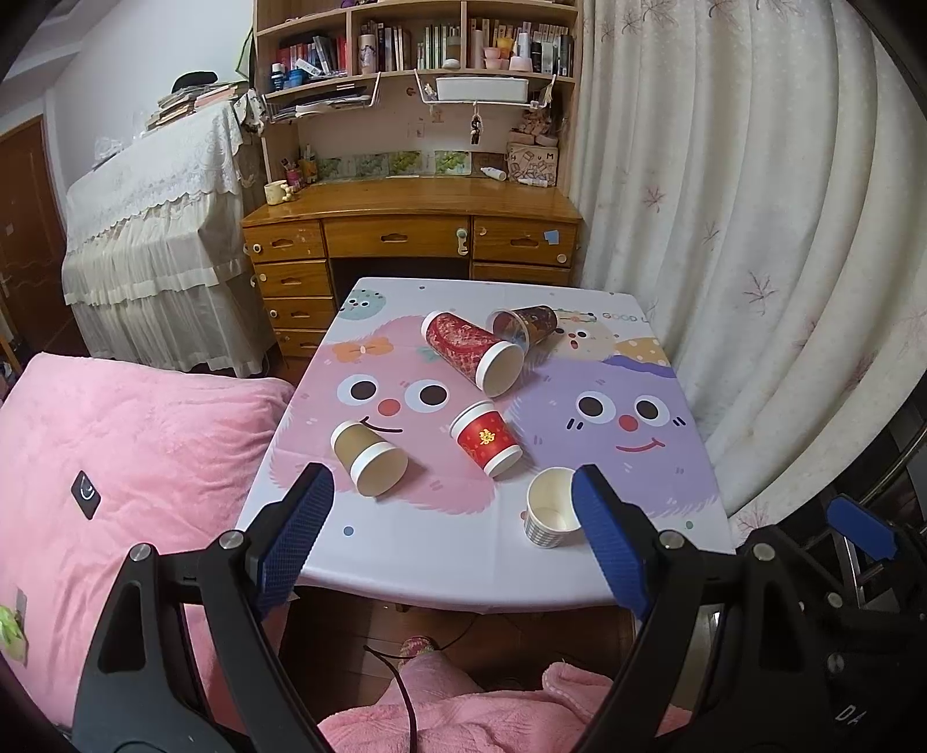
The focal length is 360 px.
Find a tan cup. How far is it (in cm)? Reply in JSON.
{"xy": [375, 464], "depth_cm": 45.5}
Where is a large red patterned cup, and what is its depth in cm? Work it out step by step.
Position in the image: (491, 362)
Edges: (455, 367), (486, 330)
Size in the image = √((486 - 455)² + (367 - 330)²) = 48 px
Actual size ≈ 8.4 cm
Distance = focal length · actual size / size in the image = 360 · 8.4 / 48 = 63.0 cm
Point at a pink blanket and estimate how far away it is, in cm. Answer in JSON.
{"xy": [172, 448], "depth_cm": 66.4}
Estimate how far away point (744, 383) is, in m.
0.444
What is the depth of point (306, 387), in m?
0.641
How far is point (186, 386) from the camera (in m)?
0.814
